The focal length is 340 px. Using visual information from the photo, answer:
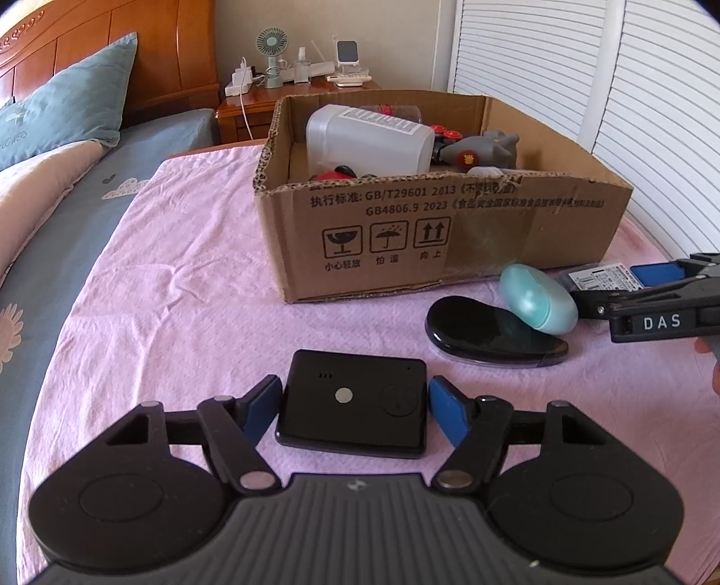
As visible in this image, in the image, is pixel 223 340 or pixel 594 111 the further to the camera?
pixel 594 111

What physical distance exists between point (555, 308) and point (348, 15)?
1.24 metres

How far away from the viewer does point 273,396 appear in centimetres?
13.2

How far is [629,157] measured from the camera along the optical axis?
405 millimetres

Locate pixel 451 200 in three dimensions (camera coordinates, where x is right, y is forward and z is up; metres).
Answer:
(0.048, 0.160, 0.051)

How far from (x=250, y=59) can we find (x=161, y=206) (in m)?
0.98

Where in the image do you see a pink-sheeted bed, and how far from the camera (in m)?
[180, 288], 0.208 m

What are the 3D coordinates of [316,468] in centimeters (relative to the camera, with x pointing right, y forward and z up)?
(-1.8, 13.2, -7.2)

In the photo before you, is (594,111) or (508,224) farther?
(594,111)

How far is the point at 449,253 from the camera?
0.613 feet

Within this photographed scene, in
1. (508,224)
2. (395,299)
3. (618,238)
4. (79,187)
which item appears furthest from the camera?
(79,187)

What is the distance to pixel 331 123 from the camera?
0.670ft

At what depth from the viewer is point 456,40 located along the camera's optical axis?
3.021ft

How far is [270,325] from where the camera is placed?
0.19 meters

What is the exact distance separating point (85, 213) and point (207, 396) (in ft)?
1.78

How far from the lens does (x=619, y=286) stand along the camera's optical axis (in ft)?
0.66

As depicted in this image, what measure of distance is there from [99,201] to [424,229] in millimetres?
616

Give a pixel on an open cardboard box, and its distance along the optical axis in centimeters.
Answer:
(405, 234), 17.2 centimeters

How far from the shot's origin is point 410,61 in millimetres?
1026
